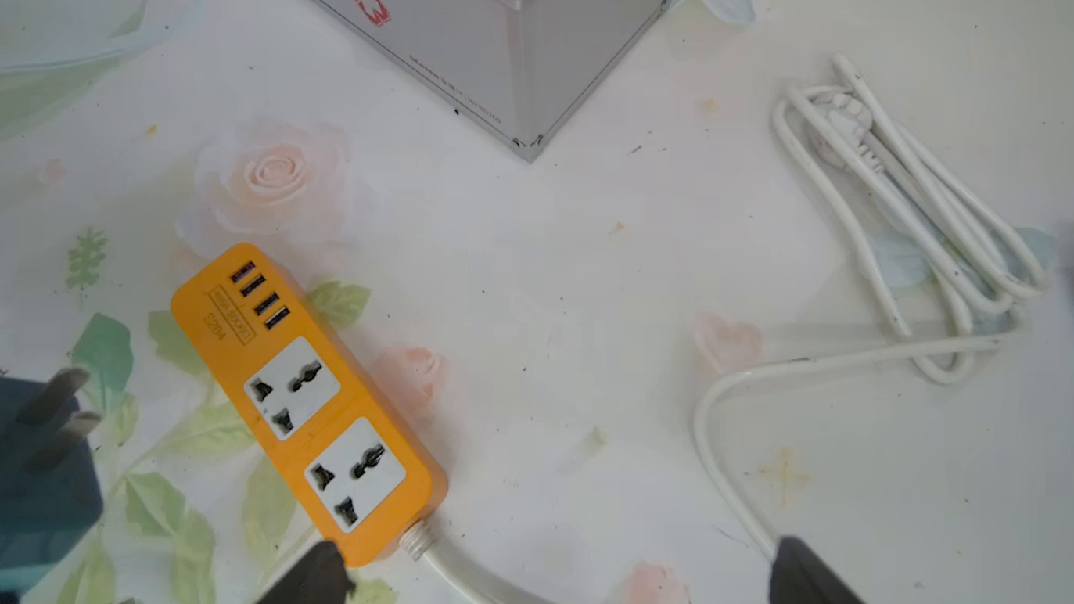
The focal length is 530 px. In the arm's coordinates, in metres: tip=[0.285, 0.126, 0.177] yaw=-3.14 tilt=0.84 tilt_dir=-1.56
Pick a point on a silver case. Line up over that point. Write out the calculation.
Silver case: at (515, 39)
Spot straight below the gripper: (559, 512)
Offset right in the picture ≈ -0.023 m
Offset up in the picture ≈ 0.190 m
Picture right, in the arm's axes = (cos(yaw), sin(yaw)) = (cos(-3.14), sin(-3.14)) = (-1.000, -0.002)
Picture up, in the arm's axes = (-sin(yaw), cos(yaw)) = (0.002, -1.000)
Move = offset right × picture right + offset up × picture up = -0.023 × (-1.000, -0.002) + 0.190 × (0.002, -1.000) = (0.023, -0.190) m
New position = tip + move = (0.285, 0.126) + (0.023, -0.190) = (0.308, -0.064) m
Length of the move = √(0.023² + (-0.190)²) = 0.191 m
Lined up before the move (within 0.02 m)? 0.191 ≥ 0.02, so no
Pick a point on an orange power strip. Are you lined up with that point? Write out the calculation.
Orange power strip: at (363, 476)
Spot straight below the gripper: (559, 512)
Offset right in the picture ≈ -0.086 m
Offset up in the picture ≈ 0.013 m
Picture right, in the arm's axes = (cos(yaw), sin(yaw)) = (cos(-3.14), sin(-3.14)) = (-1.000, -0.002)
Picture up, in the arm's axes = (-sin(yaw), cos(yaw)) = (0.002, -1.000)
Move = offset right × picture right + offset up × picture up = -0.086 × (-1.000, -0.002) + 0.013 × (0.002, -1.000) = (0.086, -0.013) m
New position = tip + move = (0.285, 0.126) + (0.086, -0.013) = (0.371, 0.113) m
Length of the move = √(0.086² + (-0.013)²) = 0.087 m
Lined up (within 0.02 m)? 0.087 ≥ 0.02, so no
